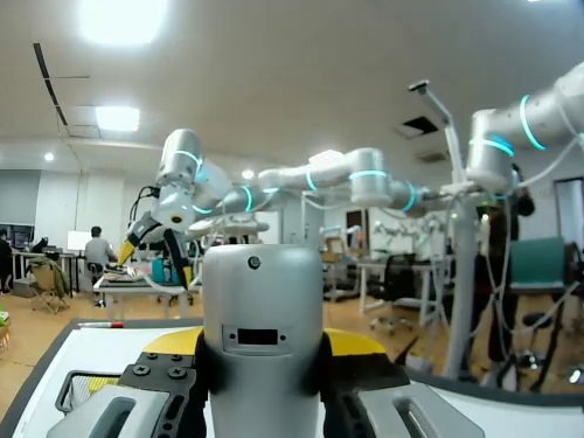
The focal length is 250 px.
The camera sees pixel (190, 233) at a depth of 1.6 meters.
In the comparison between pixel (108, 63) and pixel (183, 166), the closer to the camera is pixel (183, 166).
From pixel (345, 307) to pixel (183, 166) it is 3.7 meters.
Pixel (293, 175) and pixel (126, 113) differ in depth, and the closer of them is pixel (293, 175).
Measured in 3D, the distance from pixel (293, 175) to pixel (126, 113) is 2.8 meters.
The photo places pixel (345, 307) at a depth of 3.7 meters.
The segment joining pixel (190, 233) and pixel (108, 63) has a length of 1.9 meters.
